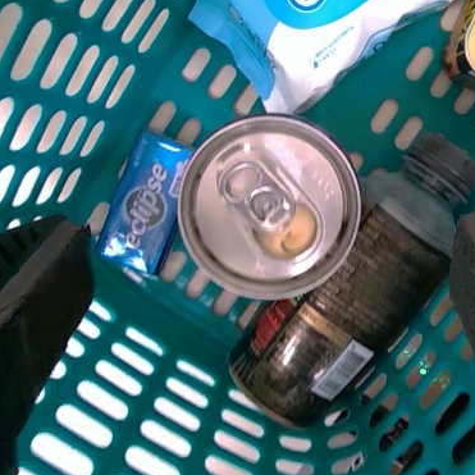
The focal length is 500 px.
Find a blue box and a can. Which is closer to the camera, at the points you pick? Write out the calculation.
Blue box: at (140, 229), depth ≈ 27.3 cm
Can: at (270, 190), depth ≈ 14.8 cm
Depths: 14.8 < 27.3
Closer to the camera: can
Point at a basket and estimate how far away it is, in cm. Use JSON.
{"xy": [48, 42], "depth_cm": 19.3}
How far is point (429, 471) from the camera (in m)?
0.199
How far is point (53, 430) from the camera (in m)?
0.195
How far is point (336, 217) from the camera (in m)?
0.150
